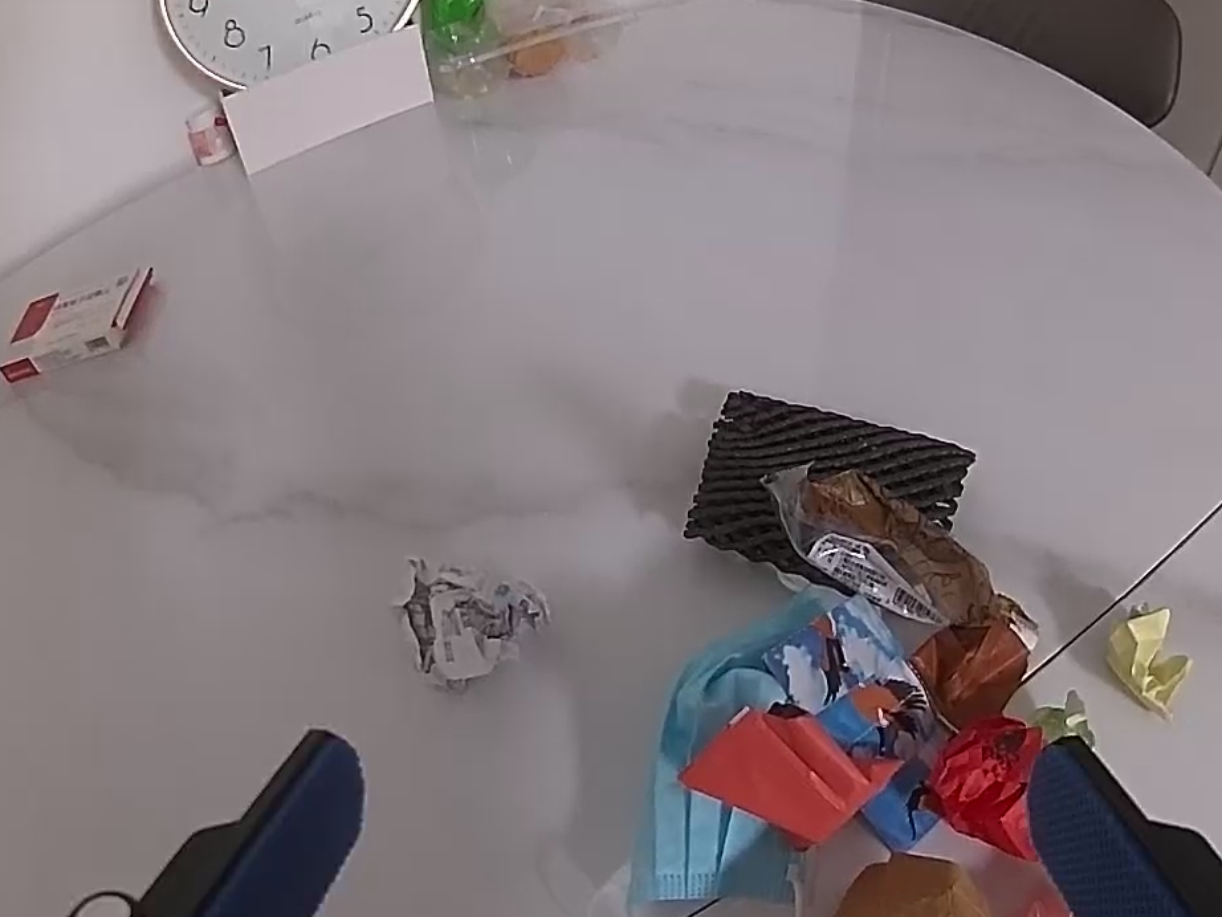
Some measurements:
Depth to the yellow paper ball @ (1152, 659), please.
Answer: 34.5 cm
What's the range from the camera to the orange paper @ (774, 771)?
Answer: 27.8 cm
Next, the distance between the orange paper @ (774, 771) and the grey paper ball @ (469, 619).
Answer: 14.0 cm
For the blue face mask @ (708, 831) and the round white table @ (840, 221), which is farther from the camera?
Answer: the round white table
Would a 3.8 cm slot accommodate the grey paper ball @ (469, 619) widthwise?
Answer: no
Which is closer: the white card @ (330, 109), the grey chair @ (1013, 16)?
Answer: the white card
